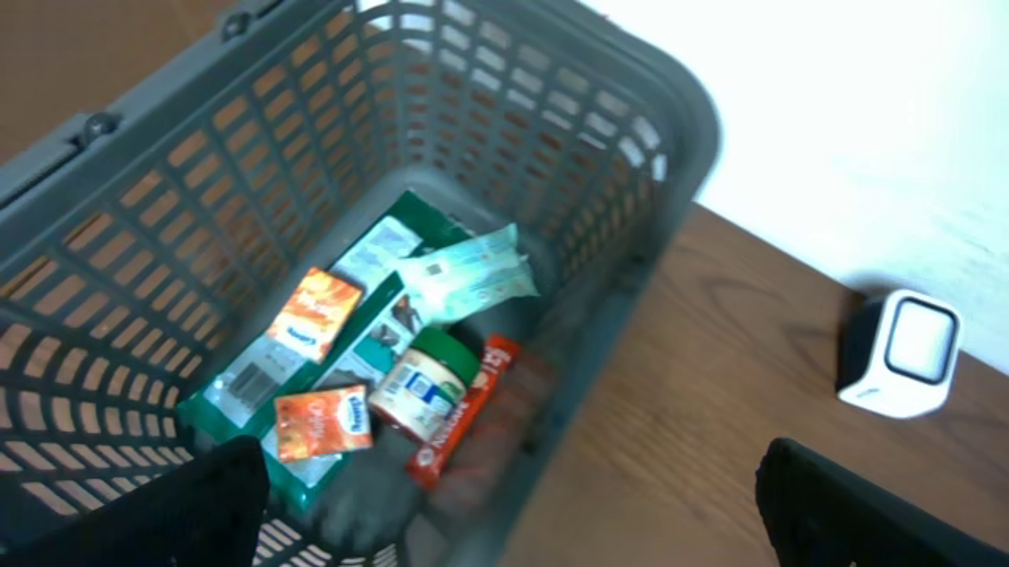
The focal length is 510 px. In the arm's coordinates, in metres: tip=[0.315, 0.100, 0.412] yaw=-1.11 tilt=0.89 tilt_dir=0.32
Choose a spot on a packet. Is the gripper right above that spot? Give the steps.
Packet: pixel (426, 465)
Going straight down, the gripper lands at: (431, 501)
Offset right in the picture ≈ -0.003 m
Offset up in the picture ≈ 0.032 m
Picture right, in the arm's axes = (cos(yaw), sin(yaw)) = (cos(-1.11), sin(-1.11)) = (0.445, -0.896)
Picture up, in the arm's axes = (-sin(yaw), cos(yaw)) = (0.896, 0.445)
Move = offset right · picture right + offset up · picture up = -0.003 · (0.445, -0.896) + 0.032 · (0.896, 0.445) = (0.027, 0.017) m
Goal = tip + move = (0.315, 0.100) + (0.027, 0.017) = (0.342, 0.117) m
Length of the move = √(0.027² + 0.017²) = 0.032 m
Lined up (within 0.02 m)? 0.032 ≥ 0.02, so no
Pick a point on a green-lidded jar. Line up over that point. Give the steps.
Green-lidded jar: pixel (415, 399)
Going straight down, the gripper lands at: (431, 501)
Offset right in the picture ≈ -0.017 m
Offset up in the picture ≈ 0.078 m
Picture right, in the arm's axes = (cos(yaw), sin(yaw)) = (cos(-1.11), sin(-1.11)) = (0.445, -0.896)
Picture up, in the arm's axes = (-sin(yaw), cos(yaw)) = (0.896, 0.445)
Move = offset right · picture right + offset up · picture up = -0.017 · (0.445, -0.896) + 0.078 · (0.896, 0.445) = (0.062, 0.050) m
Goal = tip + move = (0.315, 0.100) + (0.062, 0.050) = (0.377, 0.150) m
Length of the move = √(0.062² + 0.050²) = 0.080 m
Lined up before moving (within 0.02 m)? 0.080 ≥ 0.02, so no
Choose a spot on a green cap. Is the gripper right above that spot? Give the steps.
Green cap: pixel (435, 344)
Going straight down, the gripper lands at: (431, 501)
Offset right in the picture ≈ -0.003 m
Offset up in the picture ≈ 0.126 m
Picture right, in the arm's axes = (cos(yaw), sin(yaw)) = (cos(-1.11), sin(-1.11)) = (0.445, -0.896)
Picture up, in the arm's axes = (-sin(yaw), cos(yaw)) = (0.896, 0.445)
Move = offset right · picture right + offset up · picture up = -0.003 · (0.445, -0.896) + 0.126 · (0.896, 0.445) = (0.112, 0.059) m
Goal = tip + move = (0.315, 0.100) + (0.112, 0.059) = (0.427, 0.159) m
Length of the move = √(0.112² + 0.059²) = 0.127 m
Lined up (within 0.02 m)? 0.127 ≥ 0.02, so no
